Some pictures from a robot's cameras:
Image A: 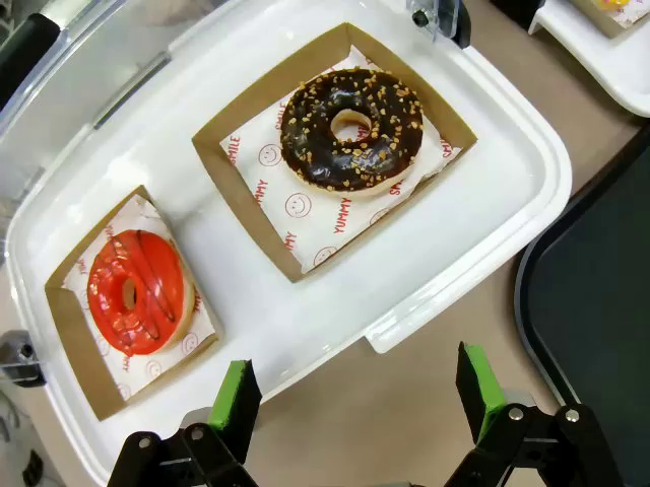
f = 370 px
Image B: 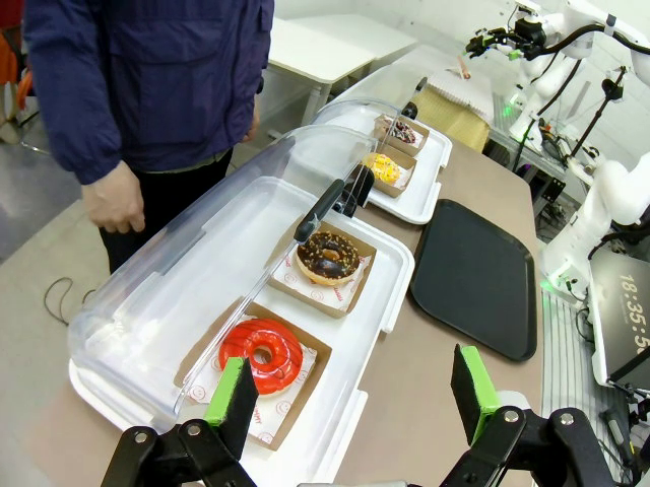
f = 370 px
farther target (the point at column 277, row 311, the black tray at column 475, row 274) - the black tray at column 475, row 274
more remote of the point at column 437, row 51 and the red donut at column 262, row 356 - the point at column 437, row 51
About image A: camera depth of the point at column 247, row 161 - 261 millimeters
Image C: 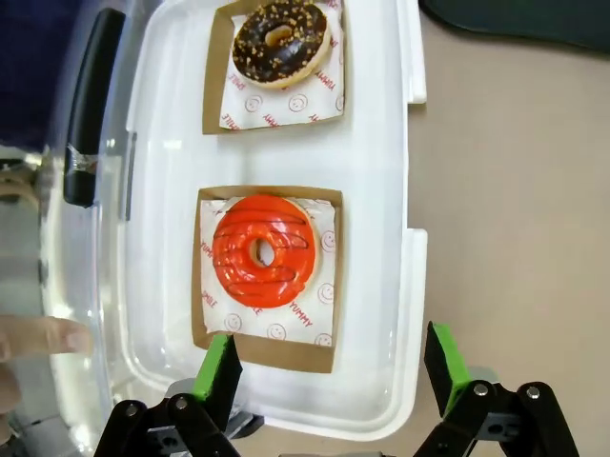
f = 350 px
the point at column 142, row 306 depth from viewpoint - 349 millimeters
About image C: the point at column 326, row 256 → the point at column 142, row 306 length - 217 millimeters
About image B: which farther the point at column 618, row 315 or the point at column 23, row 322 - the point at column 23, row 322
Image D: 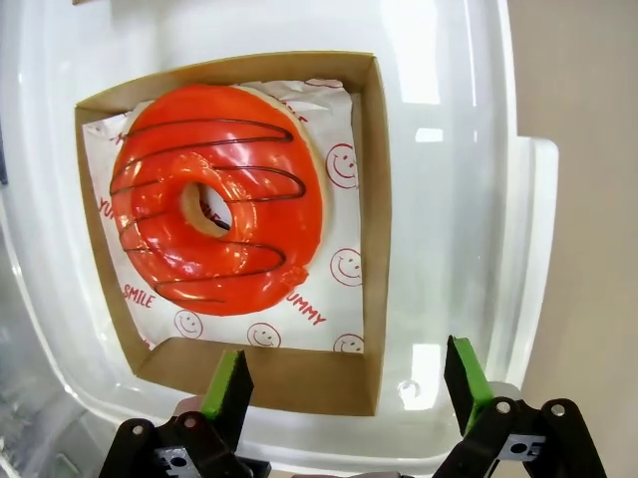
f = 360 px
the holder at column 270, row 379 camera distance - 167 millimeters
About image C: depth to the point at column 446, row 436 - 72 millimeters
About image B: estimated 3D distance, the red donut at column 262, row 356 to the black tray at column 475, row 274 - 440 millimeters
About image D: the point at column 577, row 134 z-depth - 121 millimeters
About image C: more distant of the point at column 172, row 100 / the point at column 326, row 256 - the point at column 172, row 100
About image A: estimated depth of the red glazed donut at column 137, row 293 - 225 millimeters
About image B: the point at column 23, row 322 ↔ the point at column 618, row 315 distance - 2000 millimeters
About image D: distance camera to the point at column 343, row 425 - 186 millimeters
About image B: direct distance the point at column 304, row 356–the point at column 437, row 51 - 2578 millimeters
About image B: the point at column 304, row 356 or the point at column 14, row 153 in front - the point at column 304, row 356
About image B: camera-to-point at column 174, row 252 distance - 459 millimeters
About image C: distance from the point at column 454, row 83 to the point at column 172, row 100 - 286 millimeters
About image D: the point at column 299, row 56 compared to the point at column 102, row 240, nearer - the point at column 299, row 56
